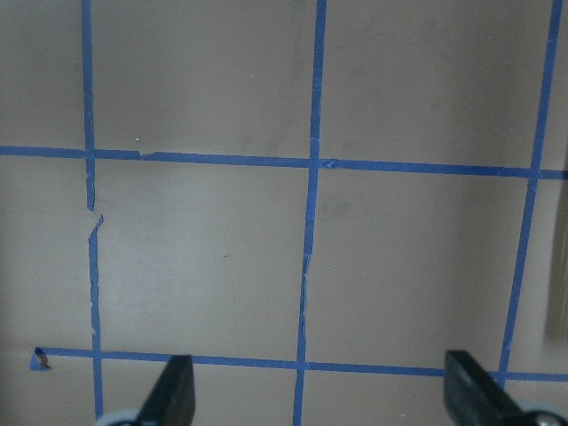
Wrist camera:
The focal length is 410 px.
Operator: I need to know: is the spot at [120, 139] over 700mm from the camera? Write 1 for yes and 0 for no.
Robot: 0
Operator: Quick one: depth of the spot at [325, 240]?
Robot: 463mm
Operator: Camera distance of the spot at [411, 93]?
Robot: 432mm
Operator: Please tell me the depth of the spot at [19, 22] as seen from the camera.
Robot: 427mm
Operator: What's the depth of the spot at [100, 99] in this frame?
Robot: 439mm
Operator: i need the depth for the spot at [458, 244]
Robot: 461mm
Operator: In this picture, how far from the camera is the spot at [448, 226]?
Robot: 457mm
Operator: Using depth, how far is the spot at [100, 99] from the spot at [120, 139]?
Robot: 46mm
